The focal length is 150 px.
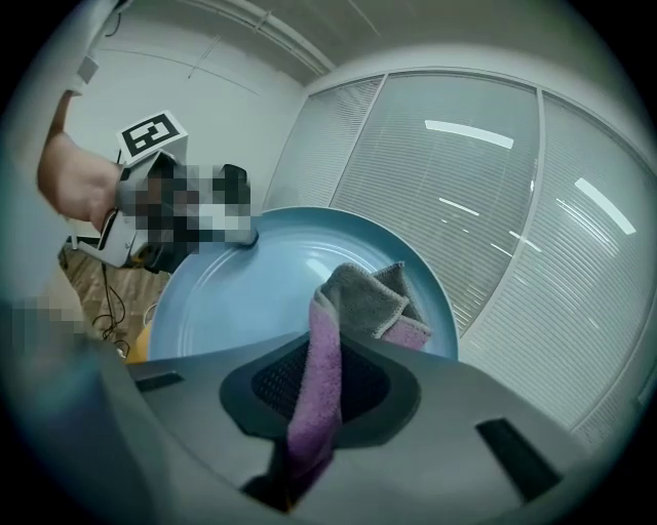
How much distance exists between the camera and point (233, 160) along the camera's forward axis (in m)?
1.41

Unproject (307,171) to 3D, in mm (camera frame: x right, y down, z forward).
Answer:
(-169, -744, 1236)

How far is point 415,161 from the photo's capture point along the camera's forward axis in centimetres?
68.3

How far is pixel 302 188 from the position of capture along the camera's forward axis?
126.9 cm

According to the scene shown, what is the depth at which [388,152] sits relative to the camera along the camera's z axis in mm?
780

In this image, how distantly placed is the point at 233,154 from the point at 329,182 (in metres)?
1.25

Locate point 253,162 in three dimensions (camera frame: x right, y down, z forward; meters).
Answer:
(-0.857, -1.100, 1.524)

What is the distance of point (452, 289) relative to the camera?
22.38 inches

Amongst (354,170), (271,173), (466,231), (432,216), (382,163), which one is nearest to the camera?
(466,231)

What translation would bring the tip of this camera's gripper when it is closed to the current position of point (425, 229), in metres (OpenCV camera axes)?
(0.484, -0.188, 0.558)

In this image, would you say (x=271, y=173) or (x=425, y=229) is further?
(x=271, y=173)

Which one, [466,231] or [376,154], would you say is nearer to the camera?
[466,231]

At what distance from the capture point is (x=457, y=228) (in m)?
0.56

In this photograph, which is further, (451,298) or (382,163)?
(382,163)

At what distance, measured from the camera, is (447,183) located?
0.58 metres

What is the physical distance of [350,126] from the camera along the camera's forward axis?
3.063 ft

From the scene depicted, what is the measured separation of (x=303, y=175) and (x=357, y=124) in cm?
61.6

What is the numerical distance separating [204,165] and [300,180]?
1122mm

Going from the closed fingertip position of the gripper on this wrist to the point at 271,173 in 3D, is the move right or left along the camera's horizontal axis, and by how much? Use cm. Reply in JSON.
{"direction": "left", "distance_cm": 66.5}

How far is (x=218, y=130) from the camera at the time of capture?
45.33 inches

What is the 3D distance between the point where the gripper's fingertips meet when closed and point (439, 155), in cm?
94.9

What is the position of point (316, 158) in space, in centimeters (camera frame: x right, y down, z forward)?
(-8.5, -83.0, 116.3)

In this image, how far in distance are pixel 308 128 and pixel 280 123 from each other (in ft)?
1.63

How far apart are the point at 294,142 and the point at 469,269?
6.036ft

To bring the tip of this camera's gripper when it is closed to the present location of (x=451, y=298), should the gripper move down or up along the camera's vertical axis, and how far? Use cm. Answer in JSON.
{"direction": "down", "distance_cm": 13.6}

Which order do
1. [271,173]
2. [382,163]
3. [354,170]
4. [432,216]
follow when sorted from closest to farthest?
[432,216]
[382,163]
[354,170]
[271,173]

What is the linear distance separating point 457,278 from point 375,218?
1.719 feet
